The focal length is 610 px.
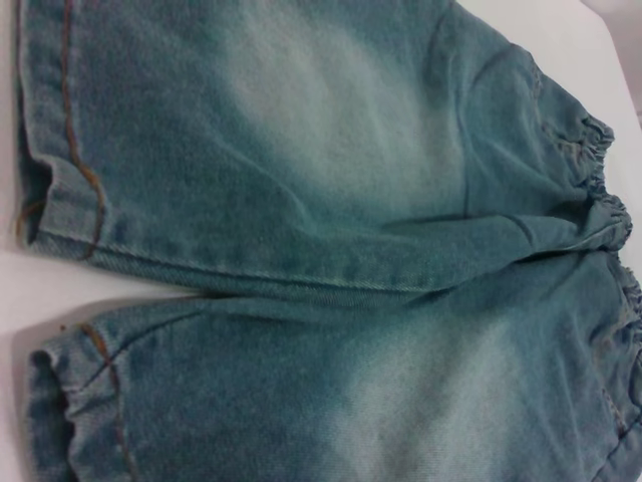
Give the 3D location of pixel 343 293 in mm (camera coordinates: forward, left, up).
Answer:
(229, -11, -19)

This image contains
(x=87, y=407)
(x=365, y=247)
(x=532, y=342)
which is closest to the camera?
(x=87, y=407)

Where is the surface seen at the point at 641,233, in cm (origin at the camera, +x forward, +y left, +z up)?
(62.8, -33.2, 1.0)

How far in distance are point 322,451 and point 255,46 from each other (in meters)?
0.164

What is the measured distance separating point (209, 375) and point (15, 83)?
0.106 metres

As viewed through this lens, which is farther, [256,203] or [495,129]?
[495,129]

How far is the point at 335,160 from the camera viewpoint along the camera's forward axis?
0.278m

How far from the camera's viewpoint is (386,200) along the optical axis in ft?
0.983

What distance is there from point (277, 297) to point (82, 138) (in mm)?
80

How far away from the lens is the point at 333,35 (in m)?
0.301

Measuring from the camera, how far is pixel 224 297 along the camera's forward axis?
201 mm

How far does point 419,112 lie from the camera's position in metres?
0.342

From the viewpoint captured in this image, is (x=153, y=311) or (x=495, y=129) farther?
(x=495, y=129)

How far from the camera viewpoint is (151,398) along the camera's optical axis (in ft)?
0.597

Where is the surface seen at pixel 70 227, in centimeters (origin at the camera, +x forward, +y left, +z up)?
(17.4, 6.9, 0.5)

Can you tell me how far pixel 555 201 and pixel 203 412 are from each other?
0.344 m

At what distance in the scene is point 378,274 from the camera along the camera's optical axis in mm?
239

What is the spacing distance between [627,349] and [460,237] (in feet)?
0.909

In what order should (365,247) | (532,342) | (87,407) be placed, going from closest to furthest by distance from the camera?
1. (87,407)
2. (365,247)
3. (532,342)

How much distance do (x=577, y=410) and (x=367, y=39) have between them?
26.1cm

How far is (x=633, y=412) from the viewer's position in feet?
1.497

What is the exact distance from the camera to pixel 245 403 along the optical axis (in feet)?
0.678

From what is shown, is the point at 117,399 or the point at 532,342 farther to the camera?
the point at 532,342
